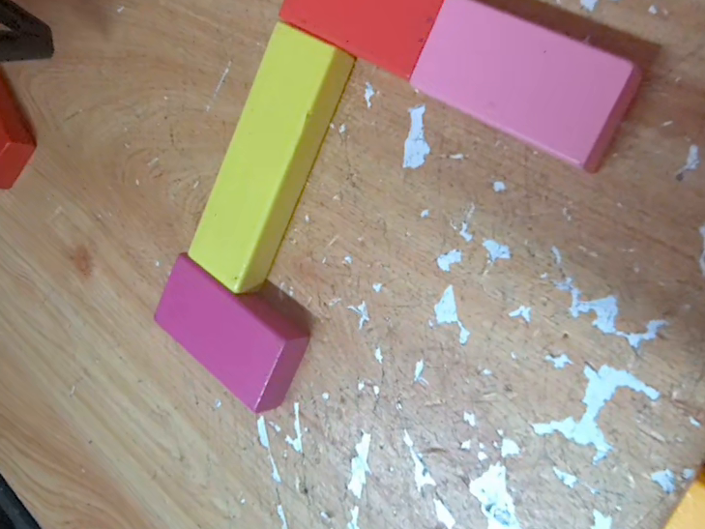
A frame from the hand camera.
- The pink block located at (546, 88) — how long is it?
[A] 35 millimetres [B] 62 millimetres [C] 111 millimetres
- [B] 62 millimetres
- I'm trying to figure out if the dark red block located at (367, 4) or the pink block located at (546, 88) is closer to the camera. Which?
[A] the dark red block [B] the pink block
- [B] the pink block
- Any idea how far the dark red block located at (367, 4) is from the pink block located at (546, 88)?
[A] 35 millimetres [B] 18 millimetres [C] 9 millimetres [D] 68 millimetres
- [D] 68 millimetres
